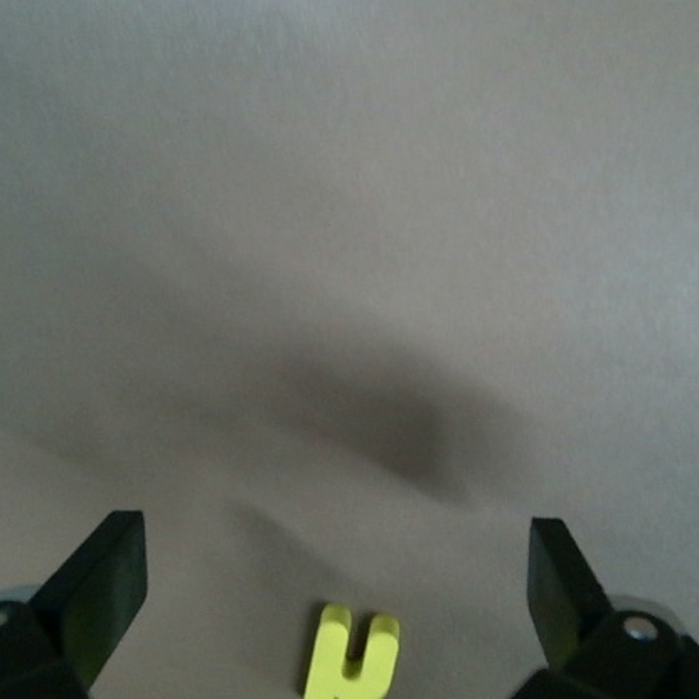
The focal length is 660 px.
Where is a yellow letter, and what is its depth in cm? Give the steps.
Pixel: (383, 649)
Opposite edges: (313, 649), (394, 666)
Size in pixels = sqrt((394 - 313)**2 + (666 - 649)**2) = 83 px
Real size ~ 2.3 cm
Depth = focal length * real size / size in pixels = 660 * 2.3 / 83 = 18.3 cm
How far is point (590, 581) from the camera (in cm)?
12.0
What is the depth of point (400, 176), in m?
0.166
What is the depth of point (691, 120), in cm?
16.0
